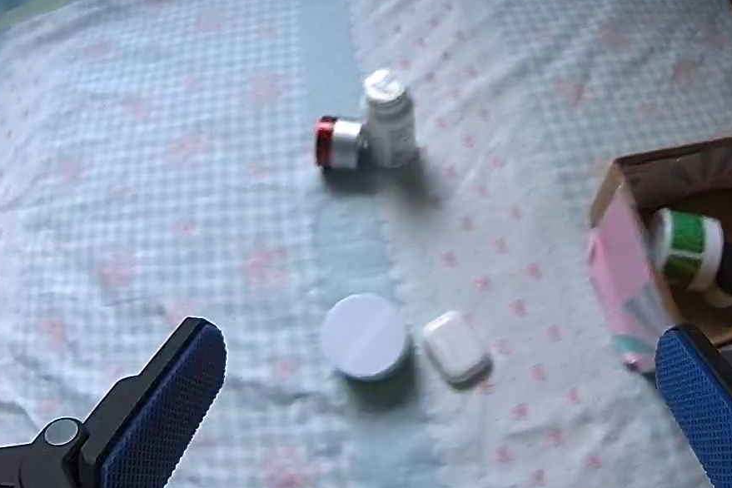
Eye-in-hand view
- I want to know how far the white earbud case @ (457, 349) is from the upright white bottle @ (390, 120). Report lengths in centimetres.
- ~21.0 centimetres.
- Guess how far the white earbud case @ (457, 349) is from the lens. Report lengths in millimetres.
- ~420 millimetres.
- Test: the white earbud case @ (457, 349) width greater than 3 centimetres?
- Yes.
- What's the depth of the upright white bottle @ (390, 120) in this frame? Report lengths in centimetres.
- ~45.7 centimetres.
